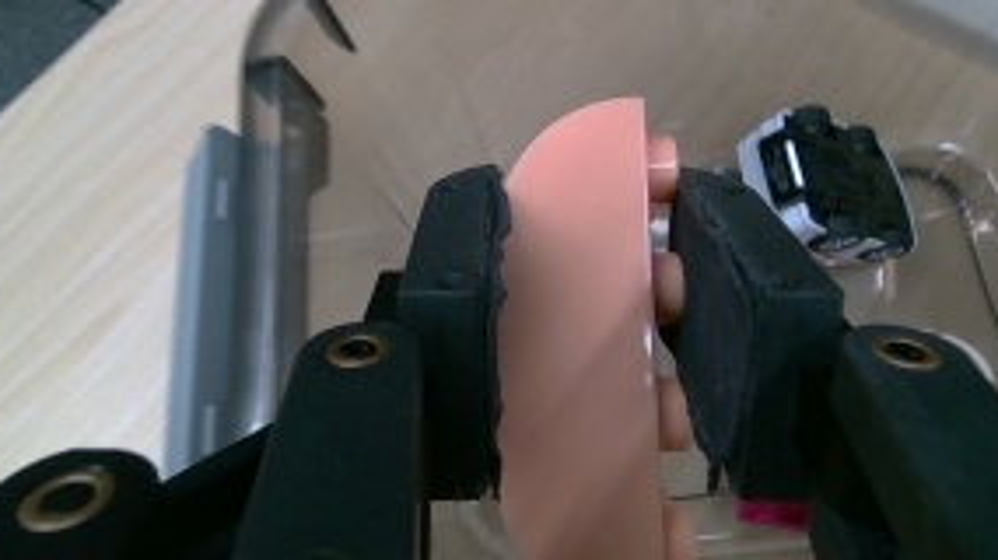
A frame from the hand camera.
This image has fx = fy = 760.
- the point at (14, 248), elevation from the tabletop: 0 mm
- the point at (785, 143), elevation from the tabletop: 59 mm
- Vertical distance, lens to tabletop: 262 mm
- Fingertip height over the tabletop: 154 mm
